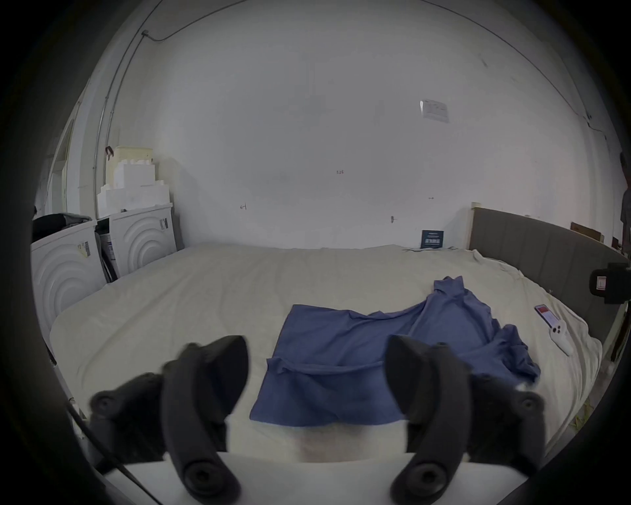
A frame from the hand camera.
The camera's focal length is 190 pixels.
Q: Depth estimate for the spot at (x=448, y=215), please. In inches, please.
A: It's about 41.2 in away.
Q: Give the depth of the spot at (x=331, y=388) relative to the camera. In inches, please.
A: I'd say 10.5 in.
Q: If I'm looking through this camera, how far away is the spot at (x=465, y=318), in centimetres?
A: The depth is 39.0 cm.
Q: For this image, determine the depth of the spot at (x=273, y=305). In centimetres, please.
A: The camera is 51.8 cm from the spot at (x=273, y=305).
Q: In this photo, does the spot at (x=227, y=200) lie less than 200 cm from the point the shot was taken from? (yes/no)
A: Yes.
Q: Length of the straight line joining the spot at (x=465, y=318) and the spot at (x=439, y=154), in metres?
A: Estimated: 1.065 m.
